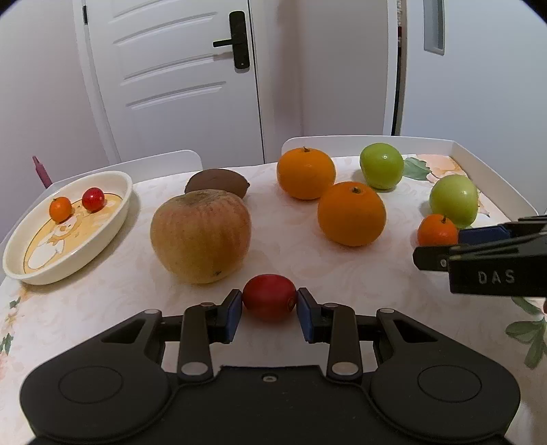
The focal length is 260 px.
depth of point (x=426, y=75) (centimetres):
29.4
depth excess of point (x=405, y=154) over point (x=335, y=249) (centimetres):
10.9
spatial distance point (x=247, y=156) to point (x=171, y=124) (centimetres):
40.3
point (x=98, y=210) z-depth (centimetres):
27.0
viewer distance to point (x=171, y=124) (centimetres):
104.2
camera-to-point (x=430, y=120) distance (centimetres):
34.7
range to point (x=247, y=156) (centimetres):
119.1
